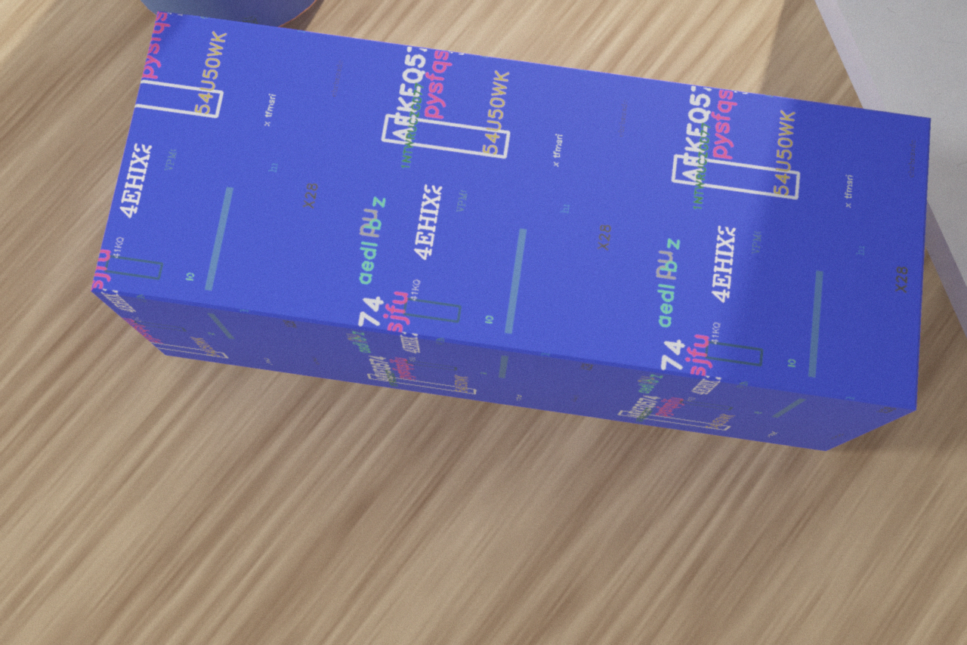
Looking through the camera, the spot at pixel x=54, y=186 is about 14.2 inches away.
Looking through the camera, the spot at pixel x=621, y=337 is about 10.9 inches away.
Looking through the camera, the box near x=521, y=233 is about 11.1 inches away.
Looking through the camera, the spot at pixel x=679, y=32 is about 14.9 inches away.
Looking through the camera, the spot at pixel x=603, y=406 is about 12.8 inches away.
